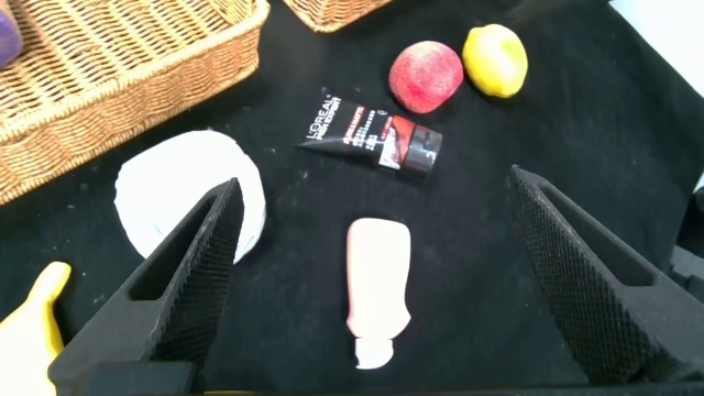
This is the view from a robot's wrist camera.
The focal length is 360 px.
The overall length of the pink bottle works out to 11.4 cm.
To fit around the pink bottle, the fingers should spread 4.7 cm.
